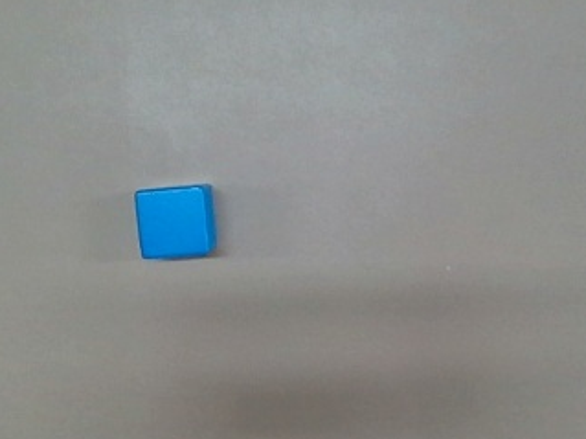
[request] will need to grip the blue block at x=173, y=215, how wide is it
A rough figure will do.
[reply] I'd say 54 mm.
[request] What distance is the blue block at x=173, y=215 from the camera at? A rough figure will do.
[reply] I'd say 511 mm.
